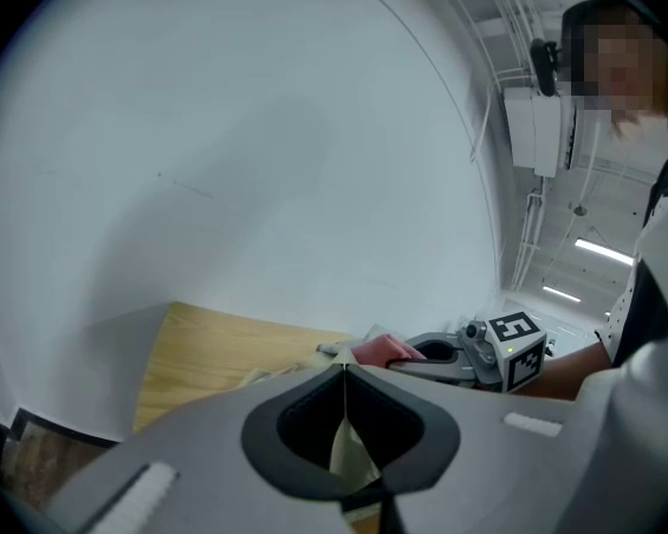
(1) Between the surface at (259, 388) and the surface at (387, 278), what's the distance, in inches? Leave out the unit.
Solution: 28.0
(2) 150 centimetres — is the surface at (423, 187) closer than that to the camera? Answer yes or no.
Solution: yes
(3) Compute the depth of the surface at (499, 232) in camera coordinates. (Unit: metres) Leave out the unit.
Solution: 1.965
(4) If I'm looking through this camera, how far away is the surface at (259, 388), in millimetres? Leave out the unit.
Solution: 72
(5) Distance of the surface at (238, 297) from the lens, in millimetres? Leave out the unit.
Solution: 427
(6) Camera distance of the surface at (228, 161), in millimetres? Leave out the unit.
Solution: 335
